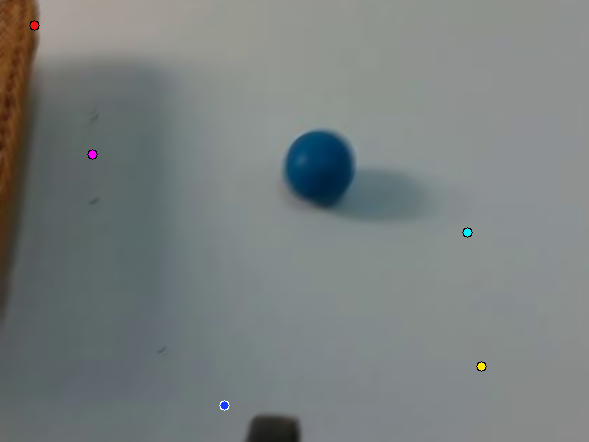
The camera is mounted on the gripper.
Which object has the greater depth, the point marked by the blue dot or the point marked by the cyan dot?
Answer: The point marked by the cyan dot.
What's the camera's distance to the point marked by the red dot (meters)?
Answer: About 0.505 m.
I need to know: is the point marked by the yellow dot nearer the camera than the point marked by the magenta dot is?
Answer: Yep.
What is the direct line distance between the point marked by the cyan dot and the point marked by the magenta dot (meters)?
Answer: About 0.231 m.
